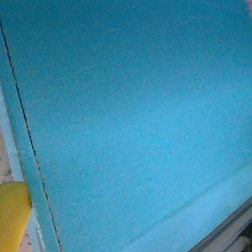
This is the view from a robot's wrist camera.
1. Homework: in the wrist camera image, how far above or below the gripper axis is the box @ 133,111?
up: 0.5 inches
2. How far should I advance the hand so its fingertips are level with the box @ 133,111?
1.7 inches
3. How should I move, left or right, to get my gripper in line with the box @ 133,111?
left
